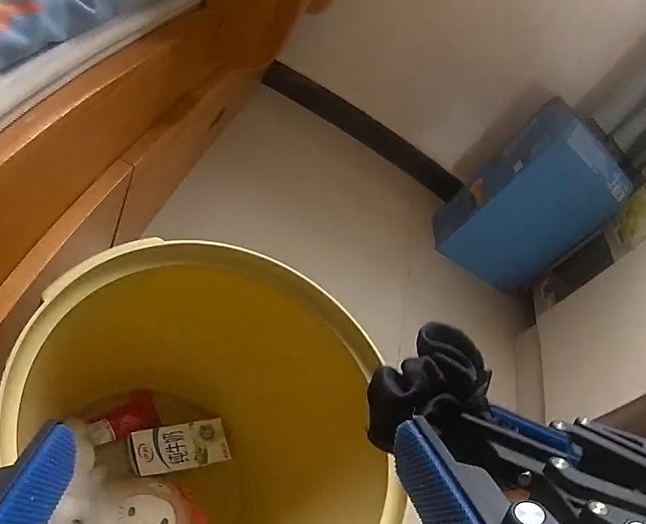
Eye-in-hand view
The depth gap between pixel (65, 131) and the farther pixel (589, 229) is 25.5 inches.
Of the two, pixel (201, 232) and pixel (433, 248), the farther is pixel (433, 248).
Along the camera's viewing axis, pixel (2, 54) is 7.1 inches out.
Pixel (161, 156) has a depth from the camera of 18.0 inches.
